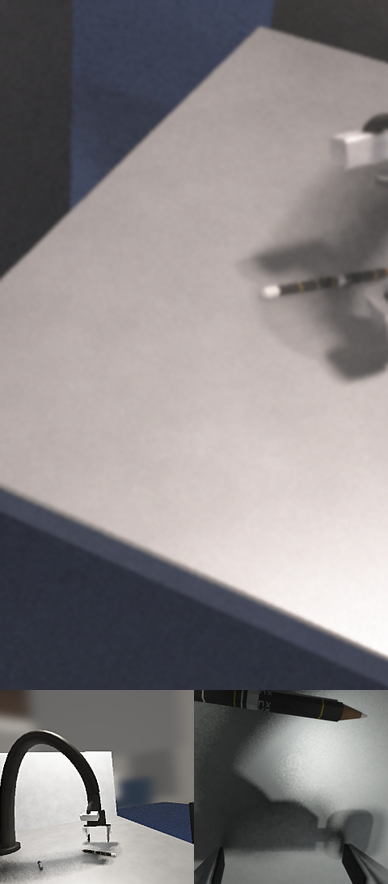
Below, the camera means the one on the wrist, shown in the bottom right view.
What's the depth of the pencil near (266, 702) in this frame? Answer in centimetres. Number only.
10.3
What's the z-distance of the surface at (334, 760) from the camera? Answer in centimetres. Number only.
12.8
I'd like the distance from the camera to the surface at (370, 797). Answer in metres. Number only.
0.140
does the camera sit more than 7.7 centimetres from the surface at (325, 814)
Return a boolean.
True
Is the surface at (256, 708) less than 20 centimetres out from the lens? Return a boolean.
True
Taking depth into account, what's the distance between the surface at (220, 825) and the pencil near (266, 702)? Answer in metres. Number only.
0.081
